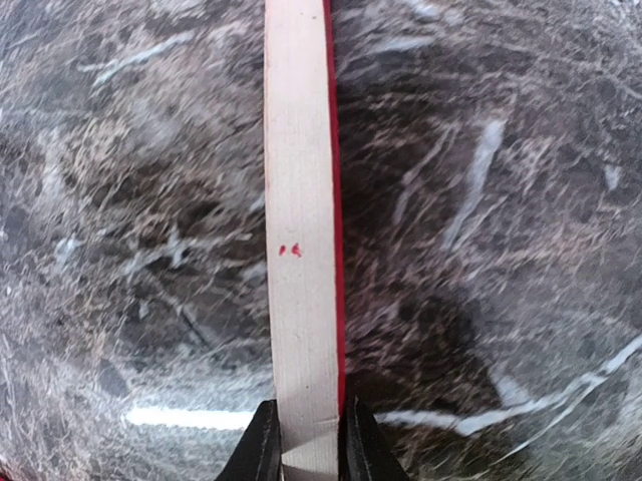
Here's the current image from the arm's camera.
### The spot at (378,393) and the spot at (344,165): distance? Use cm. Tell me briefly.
My estimate is 6.8 cm.

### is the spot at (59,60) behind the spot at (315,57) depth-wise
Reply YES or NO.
YES

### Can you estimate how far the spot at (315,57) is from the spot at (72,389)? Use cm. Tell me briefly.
About 16.1 cm apart.

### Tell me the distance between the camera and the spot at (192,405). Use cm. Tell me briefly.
The camera is 10.6 cm from the spot at (192,405).

